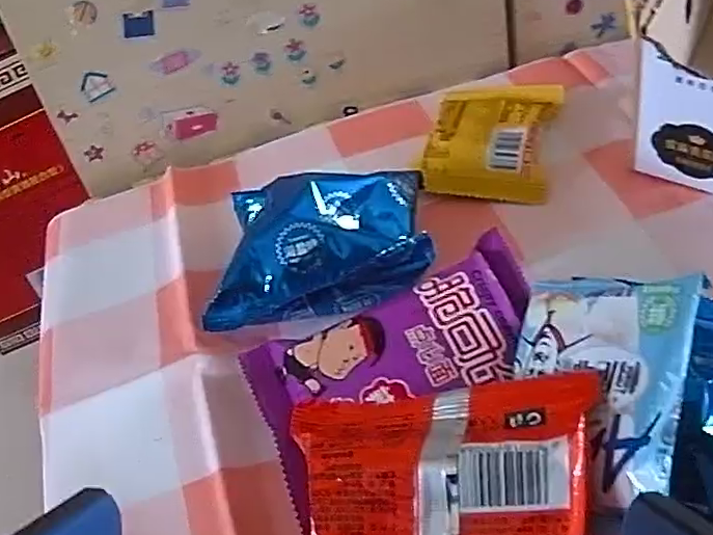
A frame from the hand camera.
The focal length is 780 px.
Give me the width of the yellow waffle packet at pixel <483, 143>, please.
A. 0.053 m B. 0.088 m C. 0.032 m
A
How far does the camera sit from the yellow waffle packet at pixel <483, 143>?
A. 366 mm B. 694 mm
A
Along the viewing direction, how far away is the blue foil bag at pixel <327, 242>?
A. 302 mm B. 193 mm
A
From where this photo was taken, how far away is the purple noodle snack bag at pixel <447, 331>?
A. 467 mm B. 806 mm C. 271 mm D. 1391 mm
C
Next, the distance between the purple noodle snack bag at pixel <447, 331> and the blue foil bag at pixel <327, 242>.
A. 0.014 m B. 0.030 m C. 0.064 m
C
